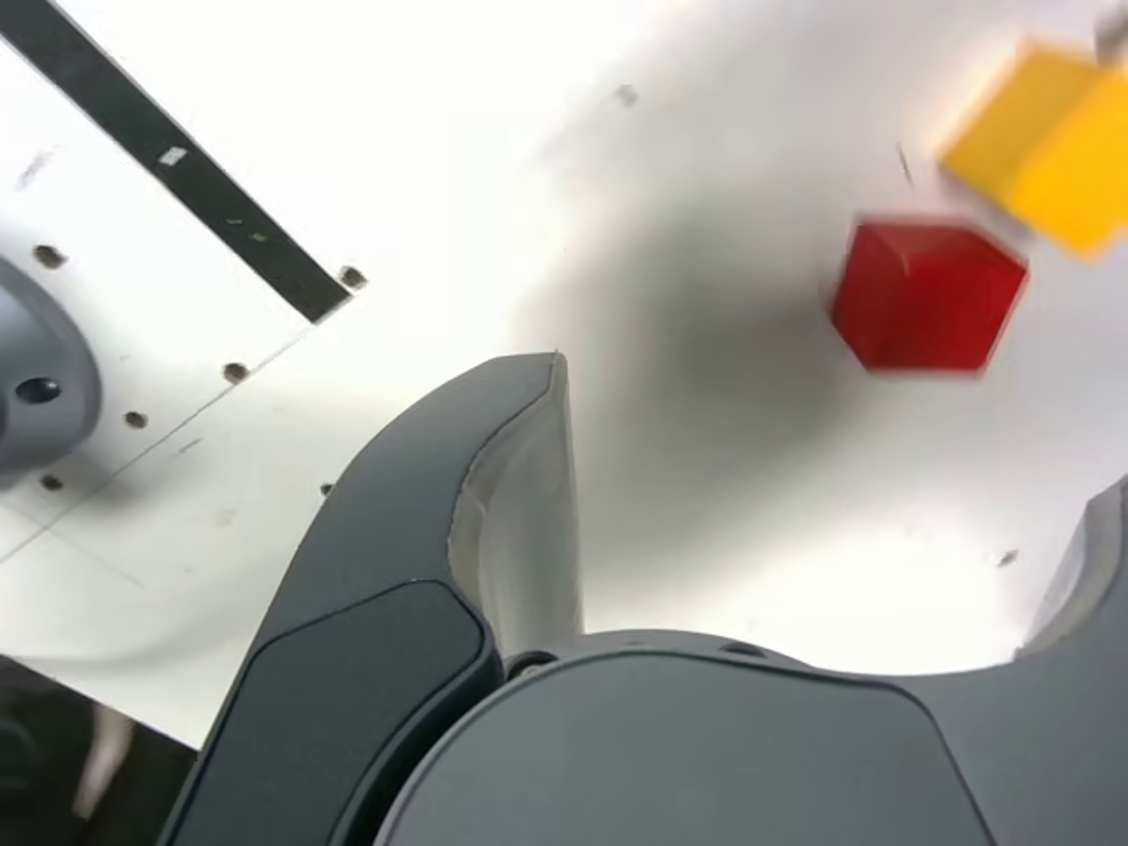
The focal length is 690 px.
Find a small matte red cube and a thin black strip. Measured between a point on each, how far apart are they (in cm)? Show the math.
Small matte red cube: at (929, 289), depth ≈ 21.1 cm
Thin black strip: at (48, 39), depth ≈ 19.8 cm
Difference across the image ≈ 27.2 cm
Depth difference = 21.1 - 19.8 = 1.3 cm
Straight-line distance = sqrt(difference across the image^2 + depth difference^2) = sqrt(27.2^2 + 1.3^2) = 27.2 cm
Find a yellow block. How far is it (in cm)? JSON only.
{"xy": [1044, 150], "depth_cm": 18.8}
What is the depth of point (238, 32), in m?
0.199
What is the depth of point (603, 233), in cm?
23.8
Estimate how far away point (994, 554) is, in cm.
34.0
